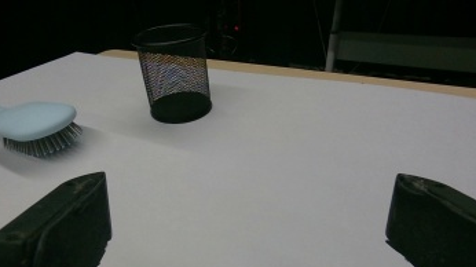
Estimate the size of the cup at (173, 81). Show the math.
Real size ≈ 12.7 cm
Opposite edges: (168, 25), (177, 123)
Size in pixels = √((177 - 168)² + (123 - 25)²) = 98 px
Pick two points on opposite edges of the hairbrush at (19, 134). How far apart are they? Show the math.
Real size ≈ 5.3 cm
Opposite edges: (18, 151), (21, 105)
Size in pixels = √((21 - 18)² + (151 - 105)²) = 46 px
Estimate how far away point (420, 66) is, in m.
1.50
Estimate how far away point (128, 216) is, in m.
0.25
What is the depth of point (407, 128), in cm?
32.7
